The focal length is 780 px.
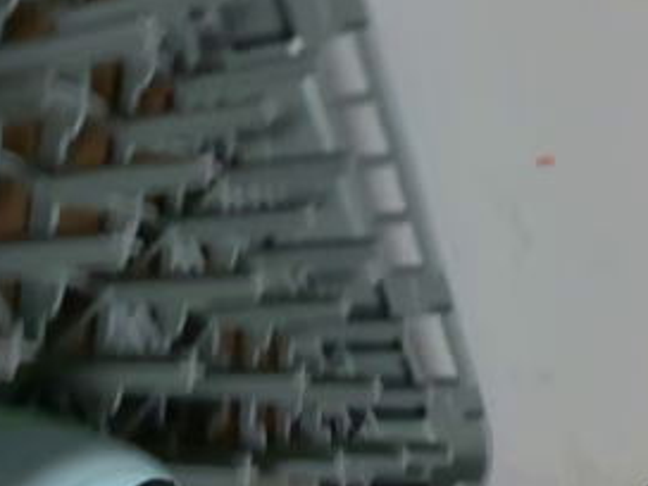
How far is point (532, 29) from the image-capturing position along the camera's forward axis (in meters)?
0.43

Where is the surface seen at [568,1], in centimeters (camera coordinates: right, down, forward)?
(13.5, -13.3, 41.5)

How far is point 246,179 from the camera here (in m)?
0.43

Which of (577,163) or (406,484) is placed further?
(406,484)

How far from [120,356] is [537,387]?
1.226 ft

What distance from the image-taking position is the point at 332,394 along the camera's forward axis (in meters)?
0.41

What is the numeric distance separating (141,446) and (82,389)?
4.4 cm

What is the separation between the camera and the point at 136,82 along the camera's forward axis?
384 mm

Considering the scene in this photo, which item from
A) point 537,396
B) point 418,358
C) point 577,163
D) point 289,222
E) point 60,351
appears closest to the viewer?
point 60,351

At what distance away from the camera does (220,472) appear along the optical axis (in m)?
0.31

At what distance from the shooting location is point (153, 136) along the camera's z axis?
371 millimetres

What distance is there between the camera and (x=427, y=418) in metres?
0.56

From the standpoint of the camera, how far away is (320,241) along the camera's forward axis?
447mm

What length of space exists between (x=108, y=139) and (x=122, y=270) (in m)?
0.06

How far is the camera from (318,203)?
18.76 inches

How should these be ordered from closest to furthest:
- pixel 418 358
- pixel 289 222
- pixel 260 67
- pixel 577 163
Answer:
pixel 289 222 → pixel 260 67 → pixel 577 163 → pixel 418 358

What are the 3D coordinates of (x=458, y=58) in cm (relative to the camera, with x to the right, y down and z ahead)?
(8.1, -11.0, 45.6)

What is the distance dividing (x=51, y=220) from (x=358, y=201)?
0.20 metres

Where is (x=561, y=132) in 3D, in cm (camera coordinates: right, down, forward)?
(14.4, -6.7, 45.7)

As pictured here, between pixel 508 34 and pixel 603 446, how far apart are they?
0.33 m

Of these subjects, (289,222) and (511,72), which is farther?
(511,72)

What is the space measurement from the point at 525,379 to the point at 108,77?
36.9 cm

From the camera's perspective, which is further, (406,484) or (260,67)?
(406,484)
